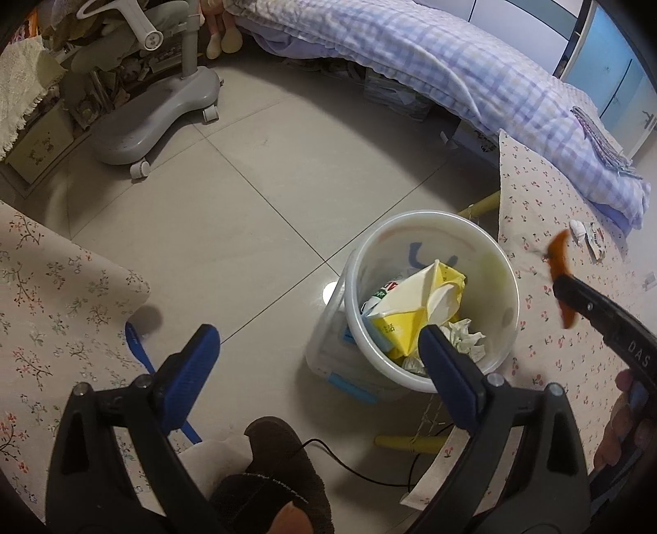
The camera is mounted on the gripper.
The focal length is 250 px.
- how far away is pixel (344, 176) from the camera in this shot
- 67 centimetres
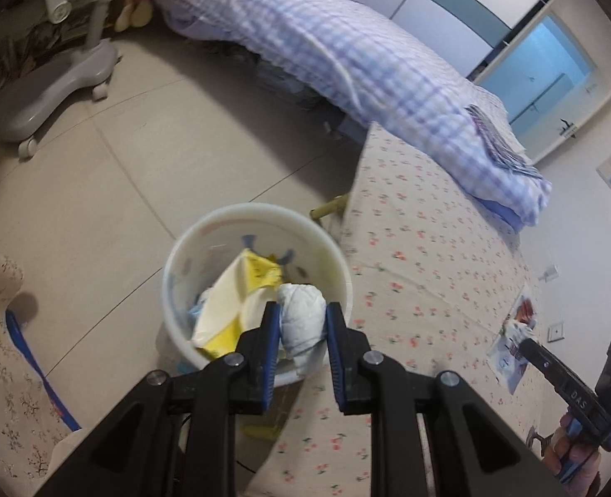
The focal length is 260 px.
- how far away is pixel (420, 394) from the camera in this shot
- 6 centimetres
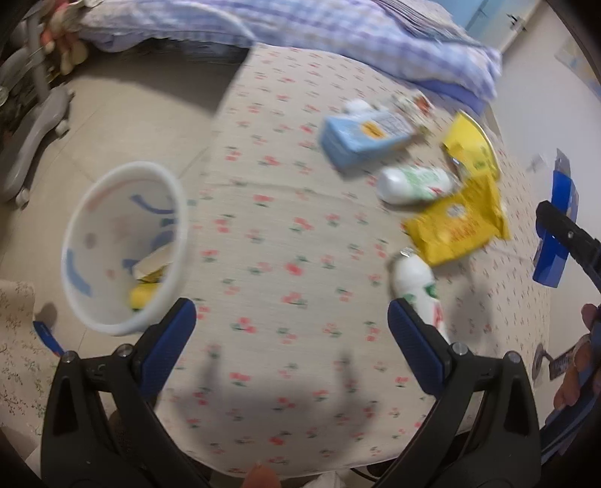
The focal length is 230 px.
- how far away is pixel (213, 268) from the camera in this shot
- 19 centimetres
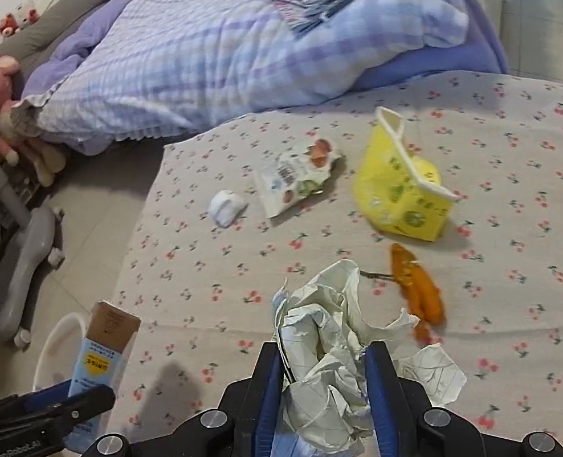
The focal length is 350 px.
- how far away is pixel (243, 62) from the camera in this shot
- 49 centimetres
